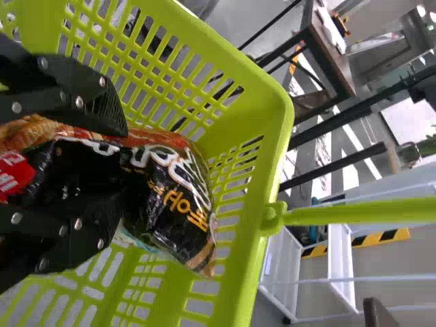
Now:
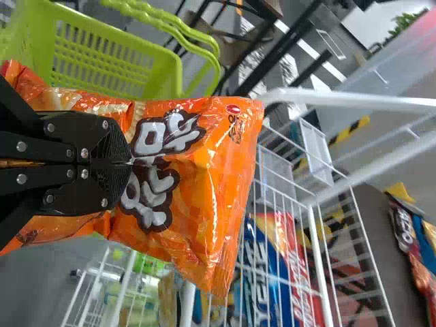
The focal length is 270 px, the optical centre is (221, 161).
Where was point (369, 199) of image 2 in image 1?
out of view
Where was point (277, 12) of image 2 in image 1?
[352, 91]
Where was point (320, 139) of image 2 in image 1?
[345, 236]
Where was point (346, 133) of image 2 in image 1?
[377, 240]
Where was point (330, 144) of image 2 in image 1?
[355, 245]
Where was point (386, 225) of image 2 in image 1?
out of view
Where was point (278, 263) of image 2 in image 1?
out of view
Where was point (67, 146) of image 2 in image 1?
moved
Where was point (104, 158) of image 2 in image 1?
moved
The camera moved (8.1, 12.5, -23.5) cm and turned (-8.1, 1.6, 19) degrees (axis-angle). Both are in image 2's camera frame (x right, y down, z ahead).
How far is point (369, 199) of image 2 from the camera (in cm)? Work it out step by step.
In image 1: out of view, so can't triangulate
Depth ~ 123.9 cm
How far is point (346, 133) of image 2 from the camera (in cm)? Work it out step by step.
In image 1: (377, 240)
Lens distortion: small
With the camera's turn undone = (377, 240) rotated by (8.1, -1.6, -19) degrees = (375, 148)
Parallax in x = 375 - 346 = 29 px
Pixels from centre = 375 - 221 = 154 px
Depth = (focal length * move right - pixels from centre * move ahead) / parallax = (270 * 8.1 - 154 * (-23.5)) / 29 = (2187 - (-3619)) / 29 = 5806 / 29 = 200.2 cm
